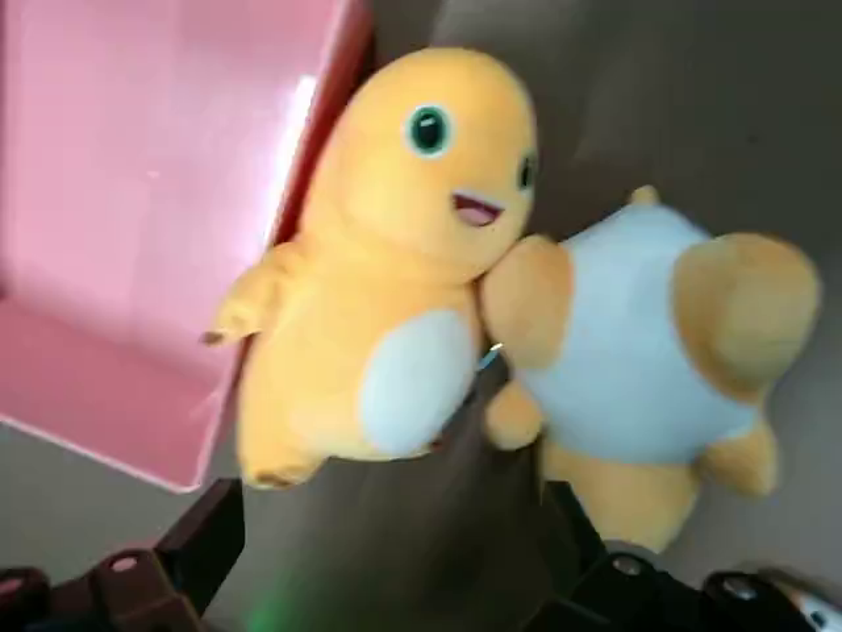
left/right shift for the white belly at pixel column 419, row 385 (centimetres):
right: 0.4
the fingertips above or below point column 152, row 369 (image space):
below
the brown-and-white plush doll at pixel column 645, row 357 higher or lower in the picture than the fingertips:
higher
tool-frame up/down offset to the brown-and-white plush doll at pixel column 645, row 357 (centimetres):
up: 2.2
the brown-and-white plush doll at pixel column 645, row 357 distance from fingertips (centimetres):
15.2
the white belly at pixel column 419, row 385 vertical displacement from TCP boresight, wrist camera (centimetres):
up: 0.6
